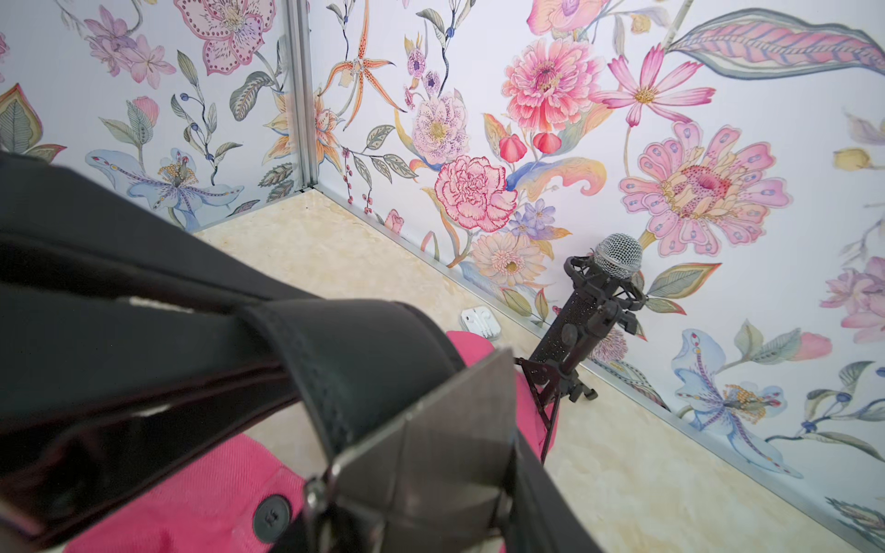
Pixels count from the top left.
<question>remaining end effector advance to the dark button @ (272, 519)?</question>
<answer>9.3cm</answer>
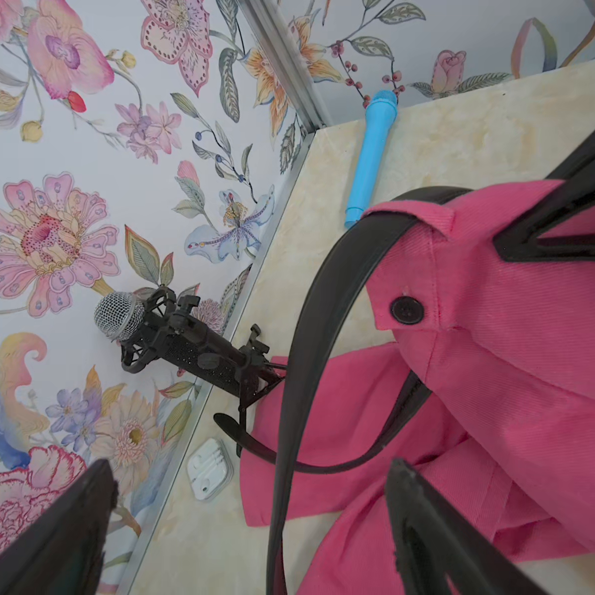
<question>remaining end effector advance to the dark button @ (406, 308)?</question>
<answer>11.0cm</answer>
